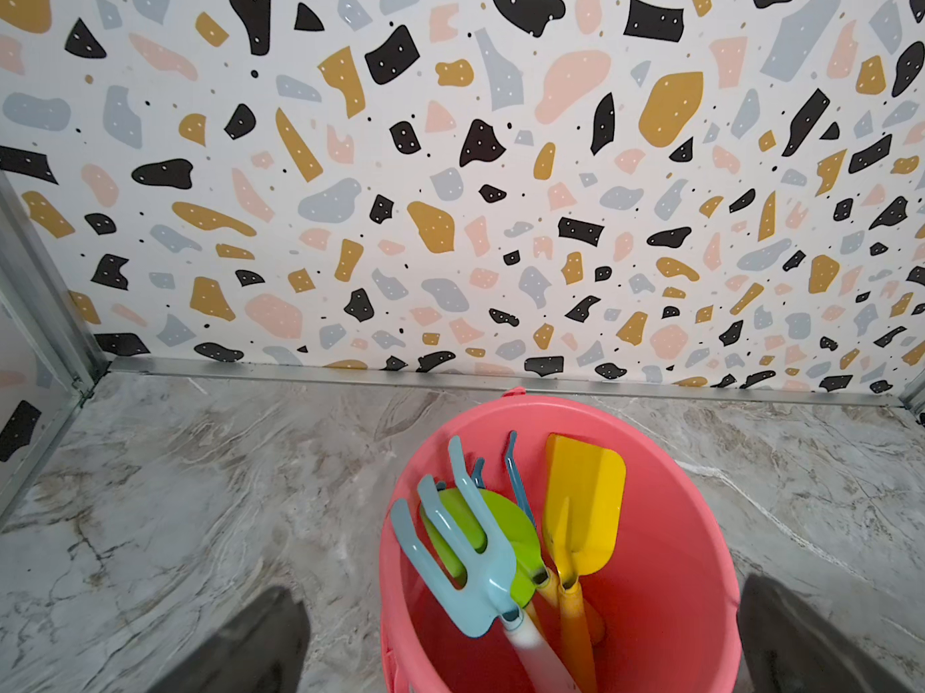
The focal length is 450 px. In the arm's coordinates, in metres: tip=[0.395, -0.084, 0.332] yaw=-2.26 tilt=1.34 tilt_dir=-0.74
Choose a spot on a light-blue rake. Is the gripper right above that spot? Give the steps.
Light-blue rake: at (464, 557)
Where the gripper would land: below the picture
Error right in the picture: about -0.001 m
Error up in the picture: about 0.090 m
Picture right, in the arm's axes = (cos(yaw), sin(yaw)) = (cos(-2.26), sin(-2.26)) = (-0.636, -0.772)
Picture up, in the arm's axes = (-sin(yaw), cos(yaw)) = (0.772, -0.636)
Move = error right * picture right + error up * picture up = -0.001 * (-0.636, -0.772) + 0.090 * (0.772, -0.636) = (0.070, -0.056) m
Goal = tip + move = (0.395, -0.084) + (0.070, -0.056) = (0.465, -0.140) m
Distance to move = sqrt(0.070^2 + (-0.056)^2) = 0.090 m
Lined up (within 0.02 m)? 0.090 >= 0.02, so no
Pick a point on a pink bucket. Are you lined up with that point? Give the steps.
Pink bucket: at (667, 593)
Where the gripper would land: below the picture
Error right in the picture: about 0.145 m
Error up in the picture: about 0.096 m
Picture right, in the arm's axes = (cos(yaw), sin(yaw)) = (cos(-2.26), sin(-2.26)) = (-0.636, -0.772)
Picture up, in the arm's axes = (-sin(yaw), cos(yaw)) = (0.772, -0.636)
Move = error right * picture right + error up * picture up = 0.145 * (-0.636, -0.772) + 0.096 * (0.772, -0.636) = (-0.018, -0.173) m
Goal = tip + move = (0.395, -0.084) + (-0.018, -0.173) = (0.377, -0.257) m
Distance to move = sqrt((-0.018)^2 + (-0.173)^2) = 0.174 m
Lined up (within 0.02 m)? 0.174 >= 0.02, so no
